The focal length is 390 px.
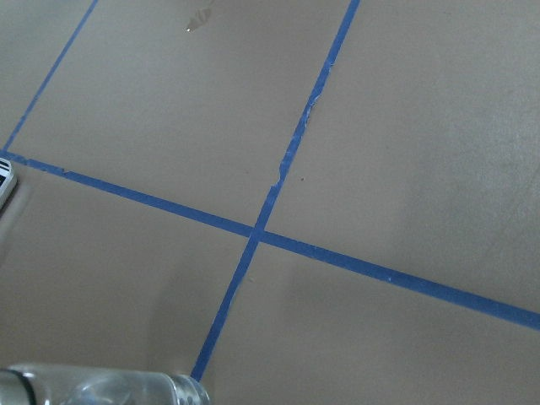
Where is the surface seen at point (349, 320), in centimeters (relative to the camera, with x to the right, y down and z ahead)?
(5.6, 8.5, 27.9)

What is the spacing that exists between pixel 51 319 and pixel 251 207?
0.733ft

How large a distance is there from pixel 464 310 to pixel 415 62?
0.691ft

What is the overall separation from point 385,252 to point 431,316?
5.3 cm

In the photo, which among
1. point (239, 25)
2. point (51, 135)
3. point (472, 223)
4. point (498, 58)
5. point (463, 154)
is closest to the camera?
point (472, 223)

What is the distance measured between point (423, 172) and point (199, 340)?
22.0 centimetres

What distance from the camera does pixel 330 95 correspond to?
36.0cm

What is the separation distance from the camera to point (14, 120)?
52.5cm

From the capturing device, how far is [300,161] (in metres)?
0.344

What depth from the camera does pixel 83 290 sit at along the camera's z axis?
372mm

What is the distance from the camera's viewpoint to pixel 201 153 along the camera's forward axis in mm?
387

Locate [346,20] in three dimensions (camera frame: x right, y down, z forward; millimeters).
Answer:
(75, -180, 388)

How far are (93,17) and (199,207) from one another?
1.250ft

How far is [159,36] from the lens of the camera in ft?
1.589

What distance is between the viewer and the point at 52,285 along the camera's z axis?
388 mm

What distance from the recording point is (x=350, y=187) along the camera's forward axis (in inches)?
12.51

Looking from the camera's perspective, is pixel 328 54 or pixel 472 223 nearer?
pixel 472 223

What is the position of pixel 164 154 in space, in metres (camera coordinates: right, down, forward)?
(-0.111, -0.048, 0.404)

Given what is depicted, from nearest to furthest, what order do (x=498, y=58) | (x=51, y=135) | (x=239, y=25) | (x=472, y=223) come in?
1. (x=472, y=223)
2. (x=498, y=58)
3. (x=239, y=25)
4. (x=51, y=135)

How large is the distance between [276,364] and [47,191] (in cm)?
33.0

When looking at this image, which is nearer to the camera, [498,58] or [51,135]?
[498,58]

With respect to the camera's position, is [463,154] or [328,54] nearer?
[463,154]

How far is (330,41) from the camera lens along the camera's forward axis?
384mm
